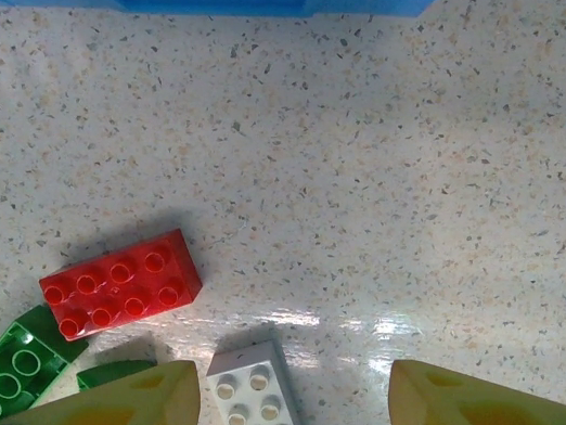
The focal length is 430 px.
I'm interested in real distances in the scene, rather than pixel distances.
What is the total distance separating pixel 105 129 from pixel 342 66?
0.110 m

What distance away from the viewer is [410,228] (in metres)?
0.198

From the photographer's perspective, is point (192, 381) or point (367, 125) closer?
point (192, 381)

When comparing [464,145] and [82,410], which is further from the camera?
[464,145]

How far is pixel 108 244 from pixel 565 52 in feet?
0.733

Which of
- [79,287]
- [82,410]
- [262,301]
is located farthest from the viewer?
[262,301]

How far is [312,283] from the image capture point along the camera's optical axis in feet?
0.669

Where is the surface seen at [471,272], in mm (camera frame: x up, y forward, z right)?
(-29, 201, 90)

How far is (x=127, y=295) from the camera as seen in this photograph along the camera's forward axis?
18.8 centimetres

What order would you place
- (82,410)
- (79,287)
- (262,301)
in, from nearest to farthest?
(82,410)
(79,287)
(262,301)

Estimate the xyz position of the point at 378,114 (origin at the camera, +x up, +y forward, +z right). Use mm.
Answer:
(44, 189, 43)

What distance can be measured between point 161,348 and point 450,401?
6.81 inches

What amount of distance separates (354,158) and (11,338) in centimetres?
17.9

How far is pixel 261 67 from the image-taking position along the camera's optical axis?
18.7 centimetres

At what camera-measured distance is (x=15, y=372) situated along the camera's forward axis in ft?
0.641

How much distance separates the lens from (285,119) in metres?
0.191

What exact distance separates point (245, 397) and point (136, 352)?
6.2 cm

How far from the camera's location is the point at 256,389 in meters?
0.191

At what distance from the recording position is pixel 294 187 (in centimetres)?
19.6

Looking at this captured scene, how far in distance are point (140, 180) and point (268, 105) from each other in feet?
0.224

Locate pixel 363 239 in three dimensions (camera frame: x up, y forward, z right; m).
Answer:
(-0.013, 0.199, 0.038)

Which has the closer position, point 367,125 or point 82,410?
point 82,410

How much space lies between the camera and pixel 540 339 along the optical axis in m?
0.206
